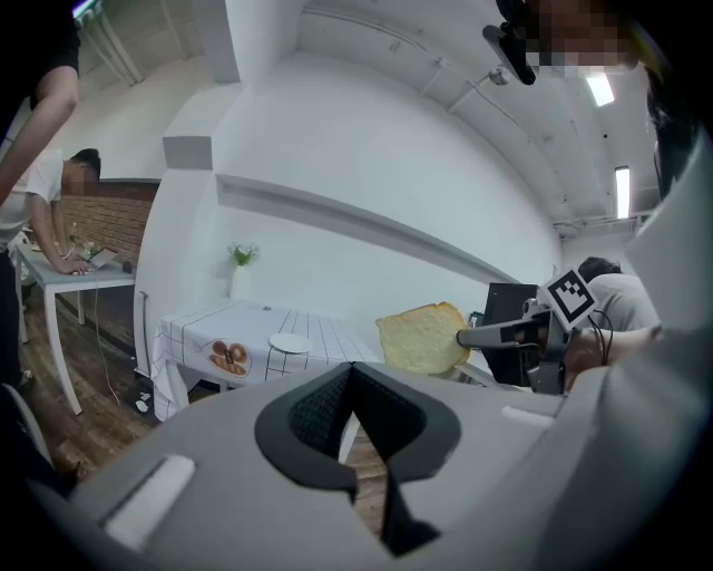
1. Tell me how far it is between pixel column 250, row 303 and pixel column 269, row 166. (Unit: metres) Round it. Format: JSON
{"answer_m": 0.84}
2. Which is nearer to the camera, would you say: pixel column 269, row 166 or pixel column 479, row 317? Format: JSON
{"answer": "pixel column 269, row 166"}
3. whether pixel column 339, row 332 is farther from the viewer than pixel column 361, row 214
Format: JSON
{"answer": false}
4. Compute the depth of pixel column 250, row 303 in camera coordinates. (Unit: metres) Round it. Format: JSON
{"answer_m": 0.93}
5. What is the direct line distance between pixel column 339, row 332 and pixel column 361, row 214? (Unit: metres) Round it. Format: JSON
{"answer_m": 0.76}
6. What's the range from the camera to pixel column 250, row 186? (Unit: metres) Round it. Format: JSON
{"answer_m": 0.91}
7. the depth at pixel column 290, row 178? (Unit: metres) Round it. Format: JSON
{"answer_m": 0.87}
